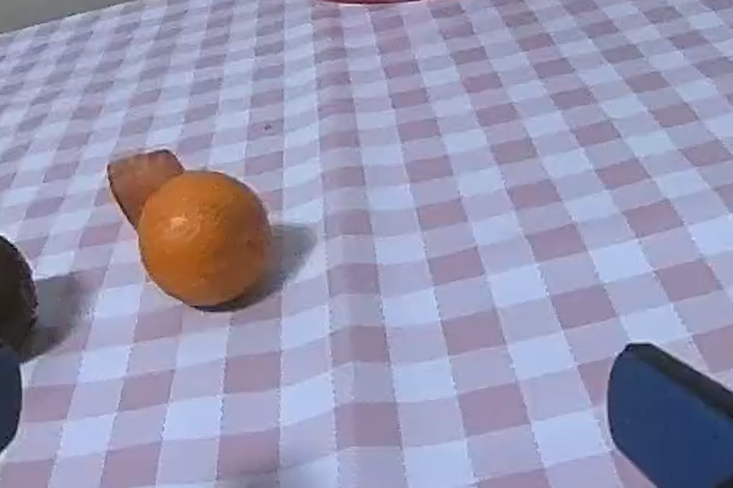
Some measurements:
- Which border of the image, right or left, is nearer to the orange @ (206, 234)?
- Left.
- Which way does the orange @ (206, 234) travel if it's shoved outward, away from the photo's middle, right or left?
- Left.
